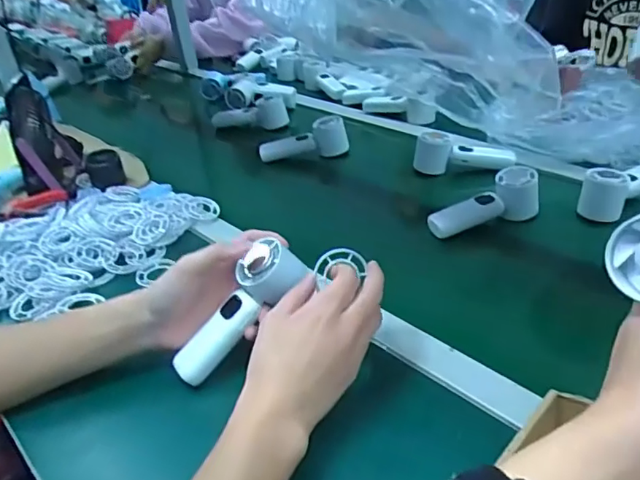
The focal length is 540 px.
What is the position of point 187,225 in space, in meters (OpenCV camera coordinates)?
(-0.188, -0.020, 0.786)

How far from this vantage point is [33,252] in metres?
0.721

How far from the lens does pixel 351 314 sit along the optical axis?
446 mm

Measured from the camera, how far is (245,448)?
14.91 inches

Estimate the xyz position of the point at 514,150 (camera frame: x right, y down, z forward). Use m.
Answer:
(0.309, -0.142, 0.840)

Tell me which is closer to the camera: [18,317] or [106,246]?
[18,317]

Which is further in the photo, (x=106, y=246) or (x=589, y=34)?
(x=589, y=34)

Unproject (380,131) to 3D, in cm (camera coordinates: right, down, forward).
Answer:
(11.7, -20.8, 103.4)

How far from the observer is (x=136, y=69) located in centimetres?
158.2

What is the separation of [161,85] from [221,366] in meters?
1.366

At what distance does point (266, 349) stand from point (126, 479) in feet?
0.868

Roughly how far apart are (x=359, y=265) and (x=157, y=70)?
1380 mm

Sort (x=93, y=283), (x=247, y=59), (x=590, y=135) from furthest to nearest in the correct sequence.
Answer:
(x=247, y=59), (x=590, y=135), (x=93, y=283)

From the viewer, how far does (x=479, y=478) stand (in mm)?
273

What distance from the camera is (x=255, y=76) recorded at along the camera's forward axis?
1.309 metres

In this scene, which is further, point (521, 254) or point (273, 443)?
point (521, 254)

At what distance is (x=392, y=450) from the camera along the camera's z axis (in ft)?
1.483

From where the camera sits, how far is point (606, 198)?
68.2cm

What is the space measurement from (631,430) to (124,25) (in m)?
2.056

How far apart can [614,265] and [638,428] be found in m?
0.100

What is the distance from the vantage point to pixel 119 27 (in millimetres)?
1938

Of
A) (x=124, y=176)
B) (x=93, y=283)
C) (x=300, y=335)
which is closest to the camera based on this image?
(x=300, y=335)

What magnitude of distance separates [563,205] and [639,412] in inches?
19.86
